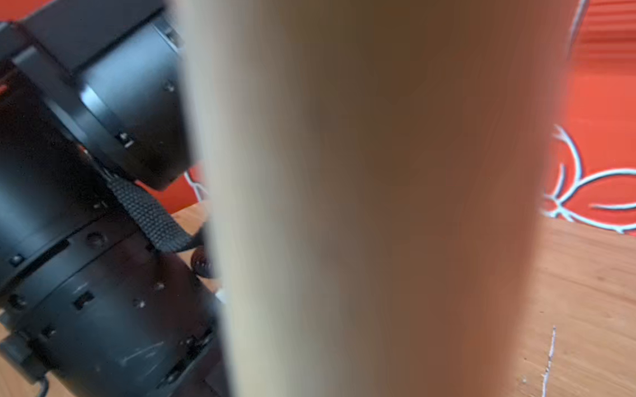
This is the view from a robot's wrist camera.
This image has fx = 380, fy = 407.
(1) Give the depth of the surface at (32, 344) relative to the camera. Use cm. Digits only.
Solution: 14.5
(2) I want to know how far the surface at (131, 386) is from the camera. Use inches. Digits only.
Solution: 5.7
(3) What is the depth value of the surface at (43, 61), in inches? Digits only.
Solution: 5.5
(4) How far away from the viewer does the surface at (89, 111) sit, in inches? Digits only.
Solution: 5.7
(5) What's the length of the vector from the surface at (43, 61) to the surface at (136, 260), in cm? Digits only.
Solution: 7.2
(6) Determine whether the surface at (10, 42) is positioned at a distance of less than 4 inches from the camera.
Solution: No
